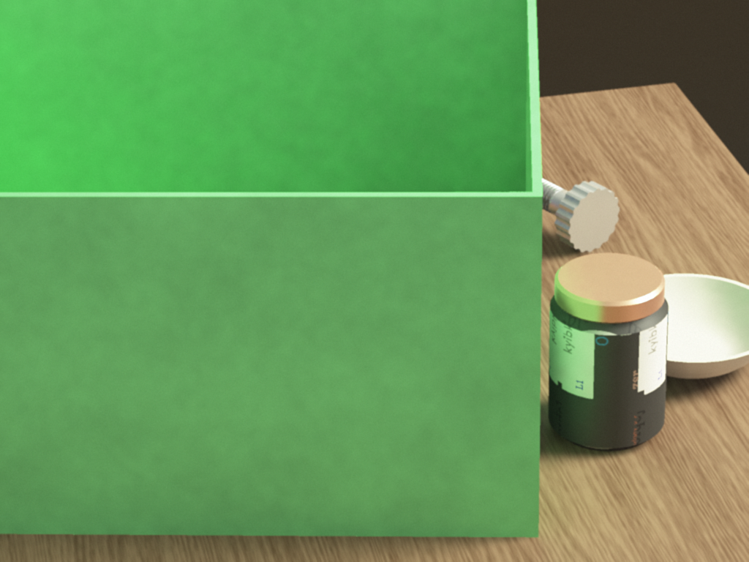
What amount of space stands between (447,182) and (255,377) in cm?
31.3

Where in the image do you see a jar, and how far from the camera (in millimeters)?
(608, 352), 1494 millimeters

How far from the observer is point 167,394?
1.419 m

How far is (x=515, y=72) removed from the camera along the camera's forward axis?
64.43 inches

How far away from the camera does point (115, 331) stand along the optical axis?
1.401 meters

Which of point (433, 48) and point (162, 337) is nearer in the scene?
point (162, 337)

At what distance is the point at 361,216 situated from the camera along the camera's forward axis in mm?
1360

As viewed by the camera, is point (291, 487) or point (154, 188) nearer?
point (291, 487)

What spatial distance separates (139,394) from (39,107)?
0.315 meters

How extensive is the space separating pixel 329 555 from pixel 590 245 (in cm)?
40.9

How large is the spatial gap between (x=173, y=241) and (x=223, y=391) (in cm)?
9.8

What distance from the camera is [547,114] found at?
1971 millimetres

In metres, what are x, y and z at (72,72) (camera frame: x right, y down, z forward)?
(-0.198, -0.137, 1.650)

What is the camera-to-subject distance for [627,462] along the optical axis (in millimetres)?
1523

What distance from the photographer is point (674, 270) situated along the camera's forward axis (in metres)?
1.739

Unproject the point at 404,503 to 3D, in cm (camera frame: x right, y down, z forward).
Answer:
(1.7, 12.8, 144.7)

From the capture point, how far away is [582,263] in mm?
1527

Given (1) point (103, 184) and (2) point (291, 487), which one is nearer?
(2) point (291, 487)
